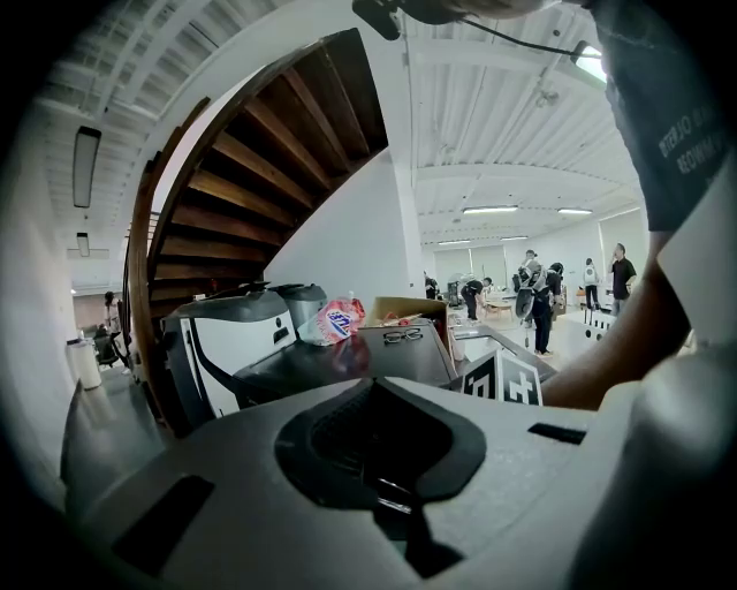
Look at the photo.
<question>Say whether the spot at pixel 408,201 sits closer to the lens than the pink pouch @ 333,322 does. Return a boolean.</question>
<answer>false</answer>
<question>Say the depth of the spot at pixel 435,165. (Unit: meters) Number only.</question>
<answer>2.0</answer>
<question>Between the spot at pixel 487,370 and the spot at pixel 503,232, how much farther out is the latter, in meters? Number only.</question>
<answer>3.6</answer>
<question>Depth ordering question: the spot at pixel 340,229 in front of the spot at pixel 228,356 relative to the camera? Return a boolean.</question>
<answer>false</answer>
<question>Need depth of the spot at pixel 478,156 from the camera. (Unit: meters) Number only.</question>
<answer>1.7</answer>
